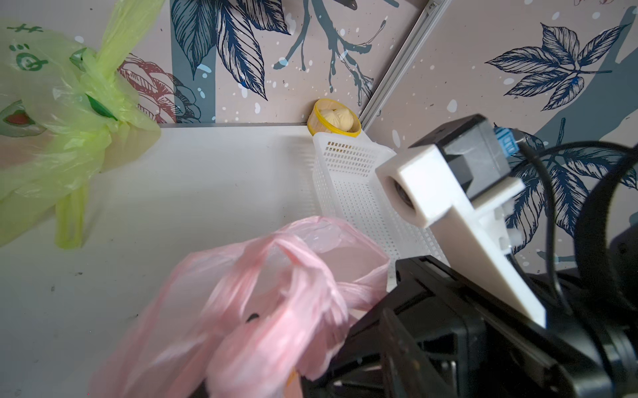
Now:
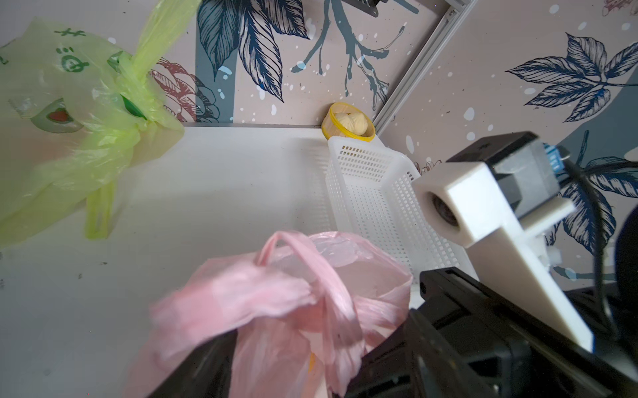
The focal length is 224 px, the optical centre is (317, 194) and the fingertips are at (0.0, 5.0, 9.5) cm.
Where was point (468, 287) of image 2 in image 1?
[438, 272]
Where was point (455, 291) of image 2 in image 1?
[424, 276]
